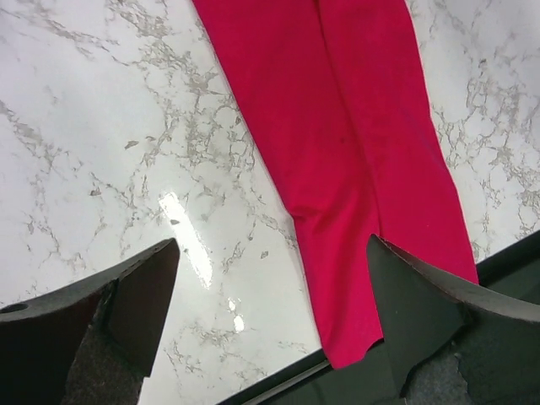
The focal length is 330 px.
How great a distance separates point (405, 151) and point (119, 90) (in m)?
0.31

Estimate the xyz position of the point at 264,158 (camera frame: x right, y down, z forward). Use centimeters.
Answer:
(-1.1, -4.9, 35.8)

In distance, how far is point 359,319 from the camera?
39.4cm

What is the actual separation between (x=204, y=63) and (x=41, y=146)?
0.598 ft

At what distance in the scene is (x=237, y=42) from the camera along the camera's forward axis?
13.22 inches

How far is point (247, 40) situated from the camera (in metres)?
0.34

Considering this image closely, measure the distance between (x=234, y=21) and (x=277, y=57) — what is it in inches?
2.19

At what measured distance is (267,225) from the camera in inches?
14.61

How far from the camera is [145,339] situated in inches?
4.34

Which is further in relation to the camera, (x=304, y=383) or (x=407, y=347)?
(x=304, y=383)

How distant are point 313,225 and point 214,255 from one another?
0.12 meters

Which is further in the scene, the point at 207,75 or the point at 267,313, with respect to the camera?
the point at 267,313

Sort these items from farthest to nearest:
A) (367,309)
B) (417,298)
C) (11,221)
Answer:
1. (367,309)
2. (11,221)
3. (417,298)

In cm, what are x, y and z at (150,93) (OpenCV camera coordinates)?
(-12.7, -11.2, 33.5)

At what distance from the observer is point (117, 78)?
1.077ft

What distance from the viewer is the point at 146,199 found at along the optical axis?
348mm

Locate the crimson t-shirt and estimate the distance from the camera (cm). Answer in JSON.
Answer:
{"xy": [337, 126], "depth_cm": 35.6}

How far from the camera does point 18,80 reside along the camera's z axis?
0.32 meters
